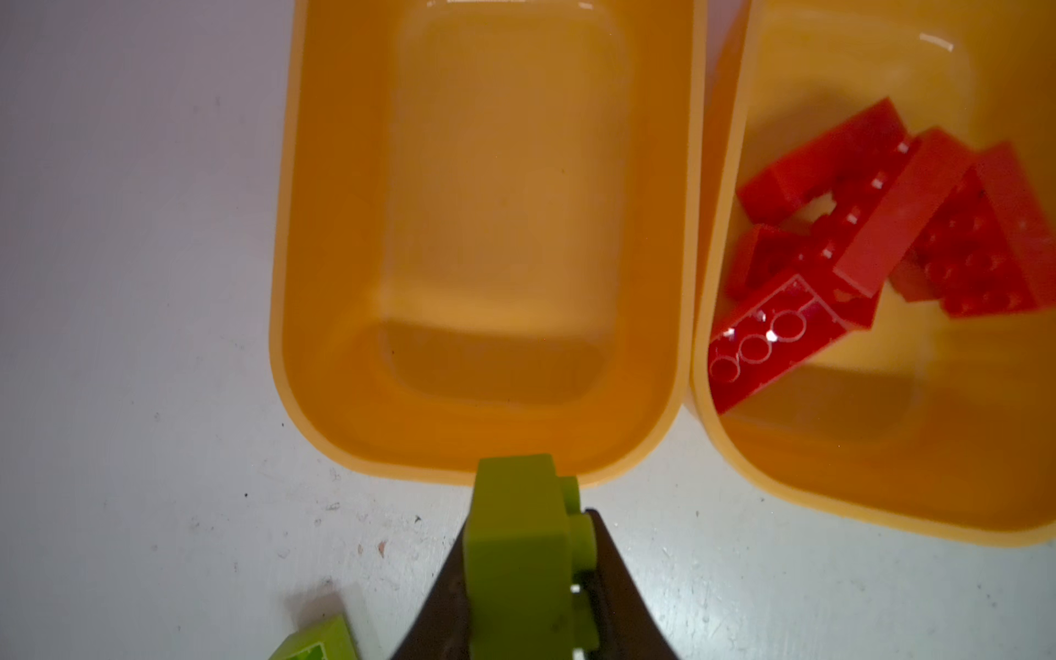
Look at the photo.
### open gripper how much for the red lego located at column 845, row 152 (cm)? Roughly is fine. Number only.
2

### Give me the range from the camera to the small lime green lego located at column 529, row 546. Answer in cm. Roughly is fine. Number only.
7

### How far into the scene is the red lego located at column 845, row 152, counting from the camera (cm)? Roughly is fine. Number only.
17

